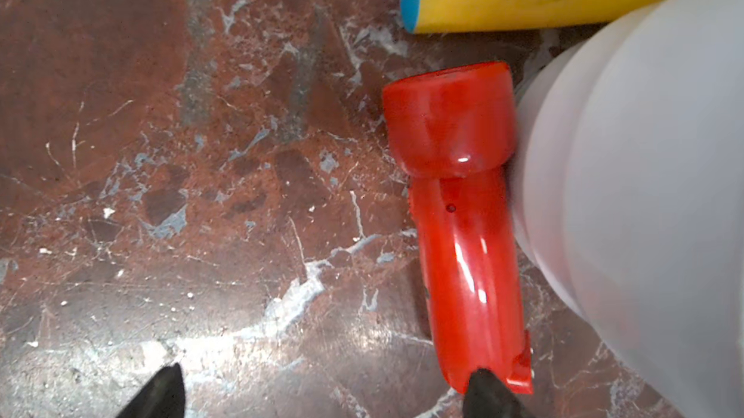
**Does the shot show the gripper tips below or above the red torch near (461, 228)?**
below

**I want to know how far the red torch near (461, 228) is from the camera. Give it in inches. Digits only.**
5.7

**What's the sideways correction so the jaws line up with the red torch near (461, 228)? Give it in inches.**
right by 2.0

